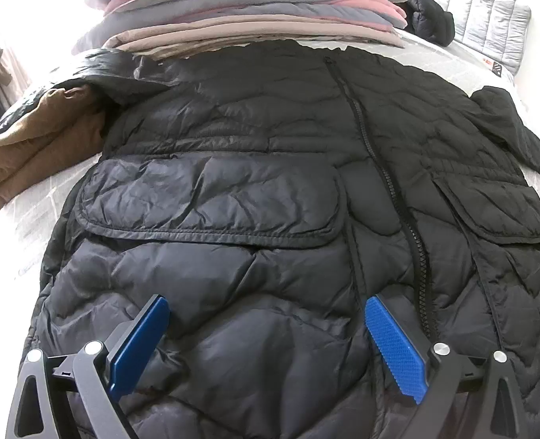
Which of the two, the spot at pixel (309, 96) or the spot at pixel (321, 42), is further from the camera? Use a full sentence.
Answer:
Given the spot at pixel (309, 96) and the spot at pixel (321, 42), the farther one from the lens is the spot at pixel (321, 42).
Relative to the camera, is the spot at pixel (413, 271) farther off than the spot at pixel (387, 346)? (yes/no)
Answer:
Yes
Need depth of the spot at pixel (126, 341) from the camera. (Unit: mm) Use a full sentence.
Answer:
The camera sees the spot at pixel (126, 341) at a depth of 70 millimetres.
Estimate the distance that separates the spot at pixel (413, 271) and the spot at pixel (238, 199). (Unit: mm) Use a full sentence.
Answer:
The Euclidean distance from the spot at pixel (413, 271) to the spot at pixel (238, 199) measures 140 millimetres.
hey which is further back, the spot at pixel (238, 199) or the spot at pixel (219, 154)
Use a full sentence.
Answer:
Out of the spot at pixel (238, 199) and the spot at pixel (219, 154), the one further from the camera is the spot at pixel (219, 154).
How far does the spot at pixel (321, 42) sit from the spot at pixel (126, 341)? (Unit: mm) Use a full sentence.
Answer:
From the spot at pixel (126, 341) to the spot at pixel (321, 42) it is 692 millimetres.
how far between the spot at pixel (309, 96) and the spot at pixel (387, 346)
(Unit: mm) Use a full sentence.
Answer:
distance from the spot at pixel (309, 96) to the spot at pixel (387, 346) is roughly 302 millimetres
